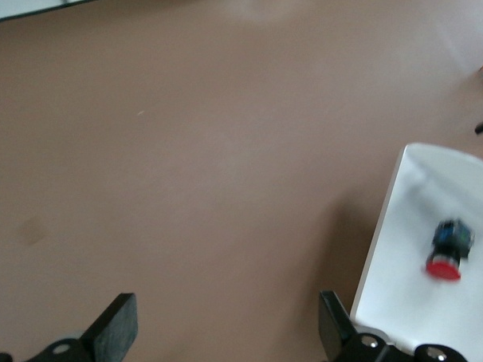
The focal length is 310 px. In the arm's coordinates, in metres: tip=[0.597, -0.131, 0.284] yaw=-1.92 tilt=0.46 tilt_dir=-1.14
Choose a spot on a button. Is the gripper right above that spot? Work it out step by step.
Button: pixel (446, 249)
Where the gripper would land: (172, 272)
Gap right in the picture ≈ 0.353 m
Gap up in the picture ≈ 0.023 m
Picture right, in the arm's axes = (cos(yaw), sin(yaw)) = (cos(-1.92), sin(-1.92)) = (-0.342, -0.940)
Picture up, in the arm's axes = (-sin(yaw), cos(yaw)) = (0.940, -0.342)
Move = gap right · picture right + gap up · picture up = 0.353 · (-0.342, -0.940) + 0.023 · (0.940, -0.342) = (-0.099, -0.340) m
Target = tip + move = (0.597, -0.131) + (-0.099, -0.340) = (0.498, -0.471) m
Distance to move = √((-0.099)² + (-0.340)²) = 0.354 m
Lined up (within 0.02 m)? 0.354 ≥ 0.02, so no
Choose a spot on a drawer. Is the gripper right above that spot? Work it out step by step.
Drawer: pixel (406, 307)
Where the gripper would land: (172, 272)
Gap right in the picture ≈ 0.281 m
Gap up in the picture ≈ -0.048 m
Picture right, in the arm's axes = (cos(yaw), sin(yaw)) = (cos(-1.92), sin(-1.92)) = (-0.342, -0.940)
Picture up, in the arm's axes = (-sin(yaw), cos(yaw)) = (0.940, -0.342)
Move = gap right · picture right + gap up · picture up = 0.281 · (-0.342, -0.940) + (-0.048) · (0.940, -0.342) = (-0.141, -0.248) m
Target = tip + move = (0.597, -0.131) + (-0.141, -0.248) = (0.456, -0.379) m
Distance to move = √((-0.141)² + (-0.248)²) = 0.285 m
Lined up (within 0.02 m)? 0.285 ≥ 0.02, so no
